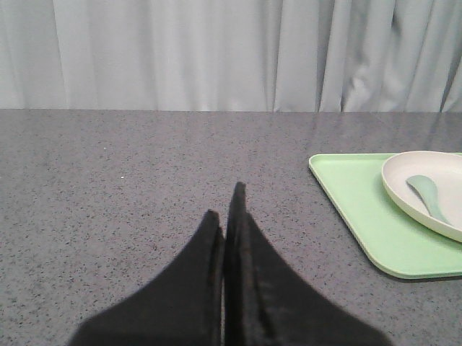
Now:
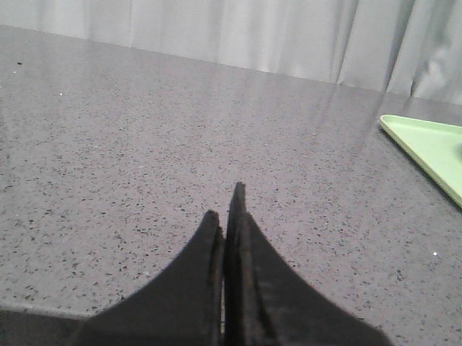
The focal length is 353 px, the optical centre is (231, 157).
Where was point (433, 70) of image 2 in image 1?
[358, 86]
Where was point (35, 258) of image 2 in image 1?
out of view
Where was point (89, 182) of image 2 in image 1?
[42, 326]
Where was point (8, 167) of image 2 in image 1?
out of view
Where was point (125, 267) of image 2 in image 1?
out of view
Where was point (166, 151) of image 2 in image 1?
[112, 261]
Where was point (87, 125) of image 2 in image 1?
[34, 244]
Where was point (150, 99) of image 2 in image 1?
[93, 186]
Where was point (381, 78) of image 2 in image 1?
[313, 100]
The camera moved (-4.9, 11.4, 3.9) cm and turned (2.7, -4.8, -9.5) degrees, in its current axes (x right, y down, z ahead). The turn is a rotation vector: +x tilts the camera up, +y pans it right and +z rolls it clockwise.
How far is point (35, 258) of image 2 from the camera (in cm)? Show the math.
Match in image 1: out of view, so can't triangulate
Estimated depth ≈ 19.8 cm
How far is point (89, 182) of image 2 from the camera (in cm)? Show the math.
Match in image 1: (42, 326)
Lens distortion: small
Corrected for the turn = (42, 326) rotated by (-2.7, 4.8, 9.5) degrees = (49, 308)
Shift in y = 308 - 182 = 126 px
Pixels from centre = 308 - 157 = 151 px
Depth = (focal length · move down - pixels from centre · move ahead) / shift = (353 · 11.4 - 151 · 3.9) / 126 = (4024.2 - 588.9) / 126 = 3435.3 / 126 = 27.3 cm
